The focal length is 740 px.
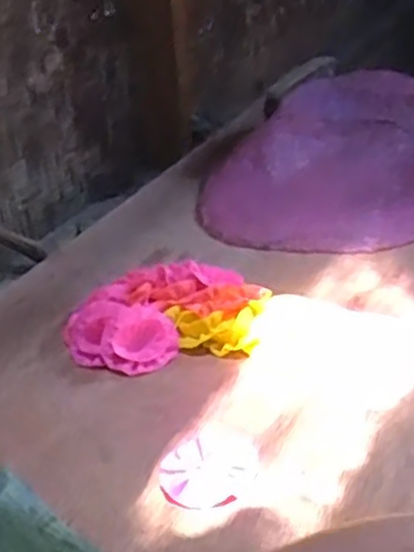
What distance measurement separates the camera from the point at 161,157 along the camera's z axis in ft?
5.03

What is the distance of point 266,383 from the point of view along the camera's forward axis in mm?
691

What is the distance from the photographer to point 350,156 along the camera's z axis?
3.415 ft

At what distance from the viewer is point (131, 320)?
2.410ft

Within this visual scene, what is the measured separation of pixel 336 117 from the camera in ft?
3.55

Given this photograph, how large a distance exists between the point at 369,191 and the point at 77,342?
0.46 meters

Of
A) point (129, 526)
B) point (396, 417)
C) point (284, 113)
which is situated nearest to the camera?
point (129, 526)

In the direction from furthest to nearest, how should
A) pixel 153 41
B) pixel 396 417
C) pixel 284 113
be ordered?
pixel 153 41 > pixel 284 113 > pixel 396 417

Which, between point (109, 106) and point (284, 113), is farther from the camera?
point (109, 106)

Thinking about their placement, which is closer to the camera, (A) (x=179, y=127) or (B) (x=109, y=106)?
(B) (x=109, y=106)

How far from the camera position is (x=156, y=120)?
4.816 ft

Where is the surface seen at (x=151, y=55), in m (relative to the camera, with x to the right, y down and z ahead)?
(-0.105, -0.417, 1.425)

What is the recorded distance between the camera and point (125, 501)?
1.881 feet

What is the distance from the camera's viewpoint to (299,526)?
540mm

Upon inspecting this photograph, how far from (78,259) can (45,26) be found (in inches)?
16.60

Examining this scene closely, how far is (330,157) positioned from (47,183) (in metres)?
0.45

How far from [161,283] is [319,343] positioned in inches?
7.57

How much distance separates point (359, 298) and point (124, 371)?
0.28 metres

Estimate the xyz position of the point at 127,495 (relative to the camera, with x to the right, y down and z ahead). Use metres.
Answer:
(-0.063, 0.174, 0.578)

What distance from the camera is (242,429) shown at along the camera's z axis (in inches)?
24.64

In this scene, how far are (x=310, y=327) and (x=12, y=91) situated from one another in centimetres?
62.1

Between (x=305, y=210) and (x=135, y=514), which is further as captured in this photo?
(x=305, y=210)

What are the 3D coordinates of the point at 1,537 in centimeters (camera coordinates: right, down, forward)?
(-15.8, 20.1, 55.9)
